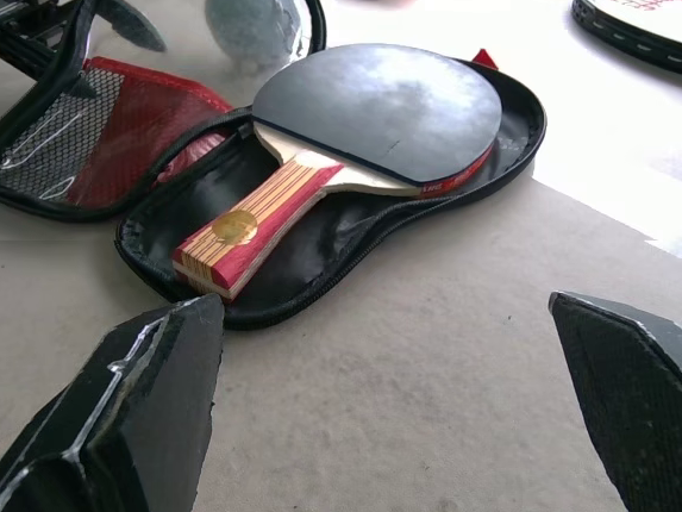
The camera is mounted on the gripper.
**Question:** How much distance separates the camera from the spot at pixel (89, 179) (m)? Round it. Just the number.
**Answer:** 0.26

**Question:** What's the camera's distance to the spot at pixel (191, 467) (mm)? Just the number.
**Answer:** 74

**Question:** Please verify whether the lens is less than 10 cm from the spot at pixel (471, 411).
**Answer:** no

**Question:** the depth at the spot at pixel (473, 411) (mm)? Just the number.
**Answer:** 157

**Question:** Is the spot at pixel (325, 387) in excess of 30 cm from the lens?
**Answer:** no

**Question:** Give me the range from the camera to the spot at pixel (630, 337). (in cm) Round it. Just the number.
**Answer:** 7

